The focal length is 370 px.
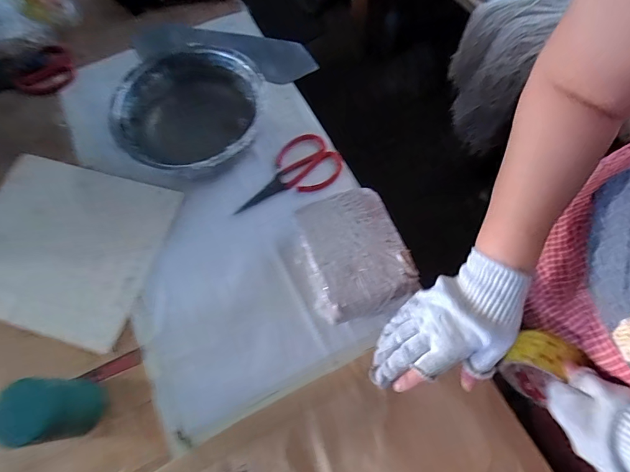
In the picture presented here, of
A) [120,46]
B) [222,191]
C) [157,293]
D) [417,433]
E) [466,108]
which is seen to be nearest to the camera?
[417,433]

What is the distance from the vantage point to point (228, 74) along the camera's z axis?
597mm

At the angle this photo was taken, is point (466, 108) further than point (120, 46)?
Yes

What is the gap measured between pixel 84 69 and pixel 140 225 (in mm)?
380

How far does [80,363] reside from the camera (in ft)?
1.550

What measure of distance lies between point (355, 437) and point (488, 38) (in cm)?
91.3

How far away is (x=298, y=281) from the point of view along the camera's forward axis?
19.38 inches

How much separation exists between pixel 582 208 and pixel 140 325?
1.779ft

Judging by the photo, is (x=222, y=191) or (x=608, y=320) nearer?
(x=608, y=320)

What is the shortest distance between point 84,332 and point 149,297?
0.093m

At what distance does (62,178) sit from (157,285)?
26.0 centimetres

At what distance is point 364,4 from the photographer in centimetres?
137.2

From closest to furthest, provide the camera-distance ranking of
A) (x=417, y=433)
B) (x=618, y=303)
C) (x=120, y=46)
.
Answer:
(x=618, y=303), (x=417, y=433), (x=120, y=46)

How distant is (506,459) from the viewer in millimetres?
391

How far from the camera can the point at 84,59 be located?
2.315ft

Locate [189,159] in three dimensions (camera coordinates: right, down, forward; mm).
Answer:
(-193, -118, 568)

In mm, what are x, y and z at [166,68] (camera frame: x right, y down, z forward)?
(-237, -267, 587)

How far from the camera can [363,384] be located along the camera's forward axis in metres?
0.439

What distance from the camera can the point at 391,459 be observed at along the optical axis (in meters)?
0.401

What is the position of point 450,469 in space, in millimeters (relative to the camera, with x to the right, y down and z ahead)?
(144, 249, 392)

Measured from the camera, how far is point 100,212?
55.8 cm

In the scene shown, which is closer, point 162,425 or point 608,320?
point 608,320

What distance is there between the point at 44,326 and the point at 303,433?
36.4 centimetres
